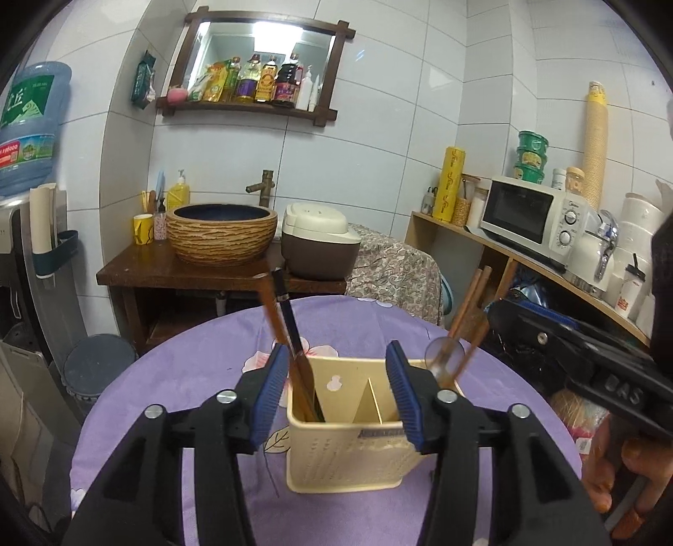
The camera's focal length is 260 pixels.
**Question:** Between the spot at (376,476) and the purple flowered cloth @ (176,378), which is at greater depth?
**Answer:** The purple flowered cloth @ (176,378).

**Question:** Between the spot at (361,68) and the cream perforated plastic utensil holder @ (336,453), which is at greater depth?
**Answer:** The spot at (361,68).

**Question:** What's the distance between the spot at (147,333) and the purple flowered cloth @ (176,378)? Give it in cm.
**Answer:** 56.9 centimetres.

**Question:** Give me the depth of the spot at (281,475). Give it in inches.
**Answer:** 8.7 inches.

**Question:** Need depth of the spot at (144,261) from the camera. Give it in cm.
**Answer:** 64.7 centimetres.

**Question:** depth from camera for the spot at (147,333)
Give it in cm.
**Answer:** 69.8 centimetres.

